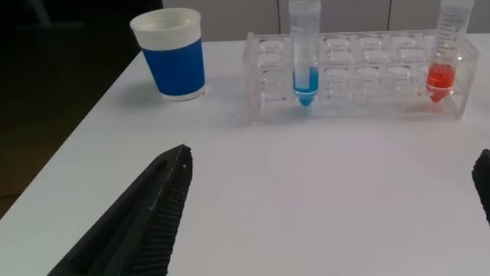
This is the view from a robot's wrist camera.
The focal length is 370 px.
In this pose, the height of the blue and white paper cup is 9 cm.
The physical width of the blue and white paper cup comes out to 6 cm.
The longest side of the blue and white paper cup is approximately 11 cm.
